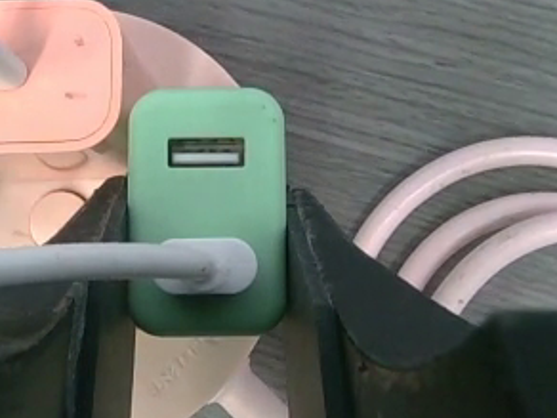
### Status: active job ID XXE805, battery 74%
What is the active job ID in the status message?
The active job ID is XXE805.

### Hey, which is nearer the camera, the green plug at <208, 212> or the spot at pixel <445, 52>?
green plug at <208, 212>

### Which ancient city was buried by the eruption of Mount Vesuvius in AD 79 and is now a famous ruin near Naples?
The city was Pompeii.

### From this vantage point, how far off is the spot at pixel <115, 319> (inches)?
4.0

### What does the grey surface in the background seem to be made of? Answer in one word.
Wood

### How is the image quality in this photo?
The picture is a little soft and grainy, but the main objects are clear enough to make out.

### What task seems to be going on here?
Handling a green plug-in cube

